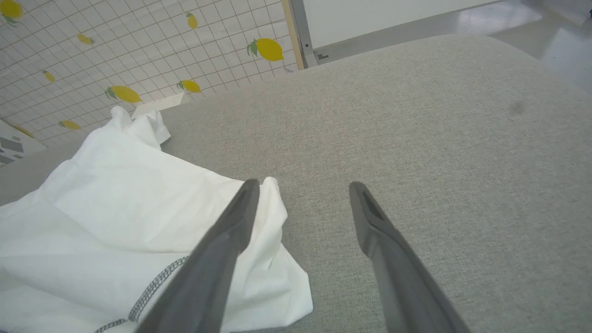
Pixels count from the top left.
(1) checking depth order, point (158, 77) or point (347, 316) nearer the camera?
[A] point (158, 77)
[B] point (347, 316)
Solution: [B]
(2) how far is it point (132, 60) to point (179, 70)
[A] 36.9 centimeters
[B] 9.2 centimeters
[C] 23.2 centimeters
[D] 14.6 centimeters
Solution: [D]
(3) Is the camera more than 110 centimeters away from point (179, 70)?
[A] No
[B] Yes
Solution: [A]
